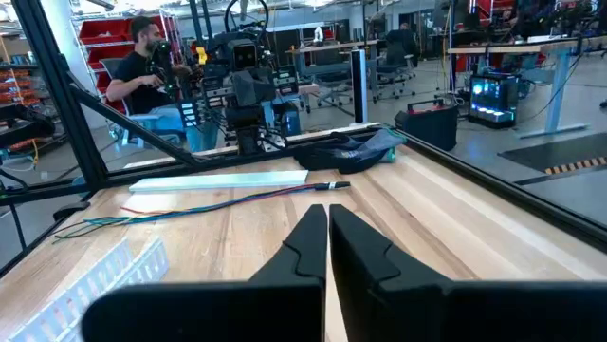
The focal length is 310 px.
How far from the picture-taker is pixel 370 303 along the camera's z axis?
0.066m

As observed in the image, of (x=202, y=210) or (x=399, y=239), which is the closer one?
(x=399, y=239)

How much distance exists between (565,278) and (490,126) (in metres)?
3.435

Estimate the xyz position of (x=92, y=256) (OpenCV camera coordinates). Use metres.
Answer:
(-0.304, 0.123, 0.441)

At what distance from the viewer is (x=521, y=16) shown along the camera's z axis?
292.5cm

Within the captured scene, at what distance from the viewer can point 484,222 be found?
0.405 meters

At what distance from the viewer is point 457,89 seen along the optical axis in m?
3.928

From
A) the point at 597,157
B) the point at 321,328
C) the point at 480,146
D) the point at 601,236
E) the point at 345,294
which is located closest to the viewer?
the point at 321,328

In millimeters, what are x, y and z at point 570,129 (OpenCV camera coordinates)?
(2473, -378, 2814)

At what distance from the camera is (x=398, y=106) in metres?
3.948

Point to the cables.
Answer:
[218,203]

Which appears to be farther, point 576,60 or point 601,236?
point 576,60

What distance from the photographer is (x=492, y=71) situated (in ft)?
10.464

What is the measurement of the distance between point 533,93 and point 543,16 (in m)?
1.065

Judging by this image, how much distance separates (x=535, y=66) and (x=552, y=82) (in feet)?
0.940

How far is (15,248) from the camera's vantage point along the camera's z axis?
0.505 metres

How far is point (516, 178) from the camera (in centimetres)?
211.5

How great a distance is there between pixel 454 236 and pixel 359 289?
0.365 metres
